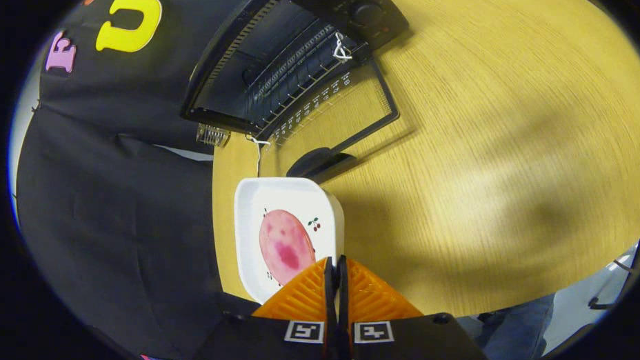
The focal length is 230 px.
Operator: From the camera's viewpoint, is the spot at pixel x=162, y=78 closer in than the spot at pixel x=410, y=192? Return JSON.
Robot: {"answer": false}
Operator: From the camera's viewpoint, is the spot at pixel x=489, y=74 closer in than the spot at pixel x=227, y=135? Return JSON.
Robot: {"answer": true}
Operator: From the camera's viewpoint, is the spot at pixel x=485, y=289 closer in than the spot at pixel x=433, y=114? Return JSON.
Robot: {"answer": true}
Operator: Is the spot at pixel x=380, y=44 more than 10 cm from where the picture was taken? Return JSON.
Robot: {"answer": true}
